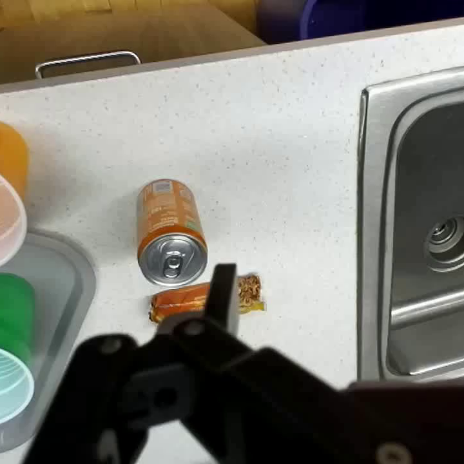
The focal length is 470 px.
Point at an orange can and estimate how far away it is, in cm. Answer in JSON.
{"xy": [171, 225], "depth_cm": 37.5}
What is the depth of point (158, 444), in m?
0.64
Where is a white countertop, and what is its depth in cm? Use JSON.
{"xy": [279, 162], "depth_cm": 47.7}
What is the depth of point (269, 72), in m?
0.43
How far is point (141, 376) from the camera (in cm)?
10.2
